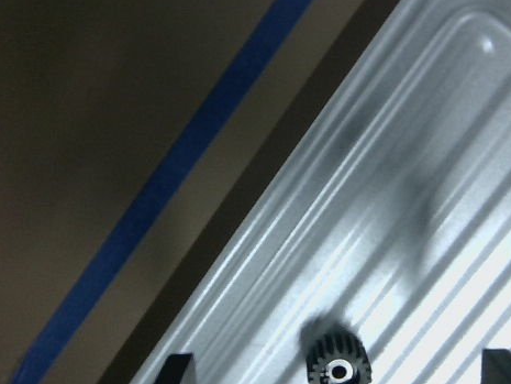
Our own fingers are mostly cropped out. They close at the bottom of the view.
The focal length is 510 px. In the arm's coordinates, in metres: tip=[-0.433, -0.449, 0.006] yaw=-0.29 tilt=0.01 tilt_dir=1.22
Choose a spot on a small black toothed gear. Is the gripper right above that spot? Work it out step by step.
Small black toothed gear: at (337, 363)
Spot straight below the gripper: (334, 360)
Gap right in the image: about 0.002 m
Gap up in the image: about -0.002 m
Image right, in the arm's axes = (cos(yaw), sin(yaw)) = (cos(-0.29), sin(-0.29)) = (0.958, -0.286)
Image up, in the arm's axes = (-sin(yaw), cos(yaw)) = (0.286, 0.958)
Move = gap right * image right + gap up * image up = 0.002 * (0.958, -0.286) + (-0.002) * (0.286, 0.958) = (0.001, -0.002) m
New position = tip + move = (-0.433, -0.449) + (0.001, -0.002) = (-0.432, -0.451) m
Distance to move = sqrt(0.001^2 + (-0.002)^2) = 0.002 m
Lined up (within 0.02 m)? 0.002 < 0.02, so yes
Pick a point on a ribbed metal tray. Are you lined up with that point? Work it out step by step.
Ribbed metal tray: at (455, 212)
Spot straight below the gripper: (334, 360)
Gap right in the image: about 0.042 m
Gap up in the image: about 0.046 m
Image right, in the arm's axes = (cos(yaw), sin(yaw)) = (cos(-0.29), sin(-0.29)) = (0.958, -0.286)
Image up, in the arm's axes = (-sin(yaw), cos(yaw)) = (0.286, 0.958)
Move = gap right * image right + gap up * image up = 0.042 * (0.958, -0.286) + 0.046 * (0.286, 0.958) = (0.053, 0.032) m
New position = tip + move = (-0.433, -0.449) + (0.053, 0.032) = (-0.380, -0.417) m
Distance to move = sqrt(0.053^2 + 0.032^2) = 0.062 m
Lined up (within 0.02 m)? 0.062 >= 0.02, so no
